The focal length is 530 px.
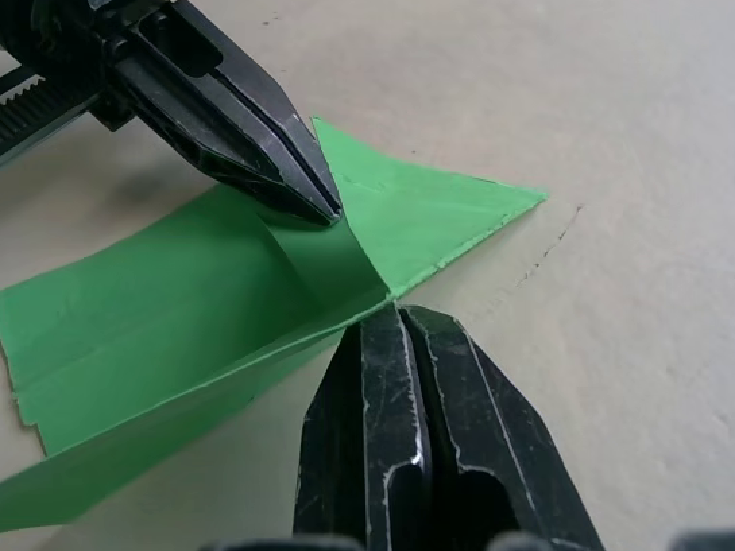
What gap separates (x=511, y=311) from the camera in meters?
0.13

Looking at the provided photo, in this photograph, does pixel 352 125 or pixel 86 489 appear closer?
pixel 86 489

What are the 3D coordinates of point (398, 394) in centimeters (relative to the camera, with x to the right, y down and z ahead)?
(0.4, 1.5, 6.7)

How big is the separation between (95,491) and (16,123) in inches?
3.76

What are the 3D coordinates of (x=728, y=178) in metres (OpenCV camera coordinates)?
(0.101, -0.027, 0.145)

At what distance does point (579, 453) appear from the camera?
0.11 metres

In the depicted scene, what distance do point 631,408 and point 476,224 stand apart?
0.06 metres

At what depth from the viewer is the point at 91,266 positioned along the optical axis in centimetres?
15.7

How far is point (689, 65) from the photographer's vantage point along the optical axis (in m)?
0.17

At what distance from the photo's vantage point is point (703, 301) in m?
0.13

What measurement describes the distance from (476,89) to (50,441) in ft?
0.54

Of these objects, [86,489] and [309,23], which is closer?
[86,489]

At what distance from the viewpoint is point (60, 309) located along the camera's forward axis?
15.1cm

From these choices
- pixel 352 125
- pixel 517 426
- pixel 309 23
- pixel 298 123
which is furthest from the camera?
pixel 309 23

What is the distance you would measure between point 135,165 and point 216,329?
7.2 cm

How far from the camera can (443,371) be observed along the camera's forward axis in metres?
0.07

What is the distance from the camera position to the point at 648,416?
116 millimetres

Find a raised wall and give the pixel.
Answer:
(204, 380)
